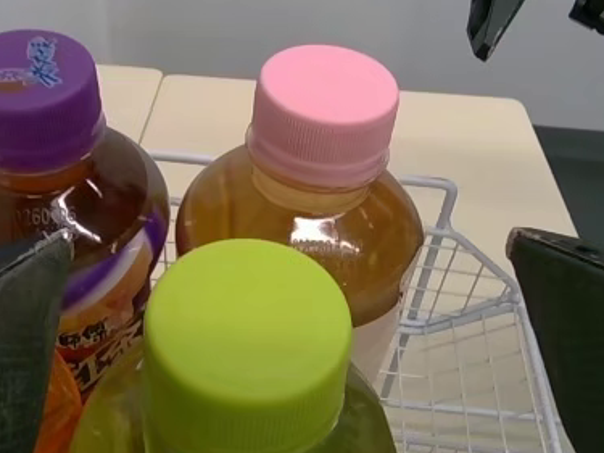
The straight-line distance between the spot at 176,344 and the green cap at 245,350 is 0.9 cm.
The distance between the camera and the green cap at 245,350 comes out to 7.9 cm.
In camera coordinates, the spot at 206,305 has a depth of 8.3 cm.
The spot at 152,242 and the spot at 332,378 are 8.4 cm apart.
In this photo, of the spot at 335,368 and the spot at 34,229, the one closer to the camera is the spot at 335,368.
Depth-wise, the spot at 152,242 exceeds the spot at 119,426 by 4.9 cm.
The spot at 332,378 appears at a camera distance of 8.1 cm.
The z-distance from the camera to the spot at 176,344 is 7.7 cm.
